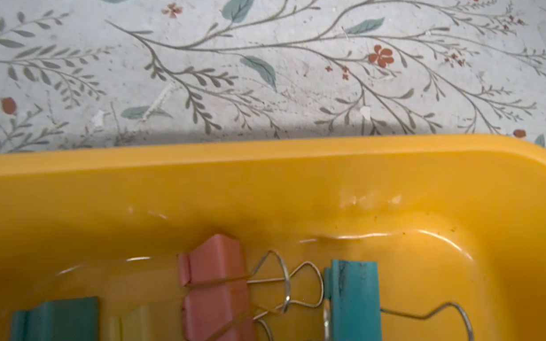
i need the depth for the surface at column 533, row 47 Roughly 0.186 m
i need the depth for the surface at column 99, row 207 Roughly 0.121 m
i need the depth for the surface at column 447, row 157 Roughly 0.099 m
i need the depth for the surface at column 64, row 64 Roughly 0.182 m
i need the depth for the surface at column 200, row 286 Roughly 0.128 m
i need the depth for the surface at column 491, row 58 Roughly 0.183 m
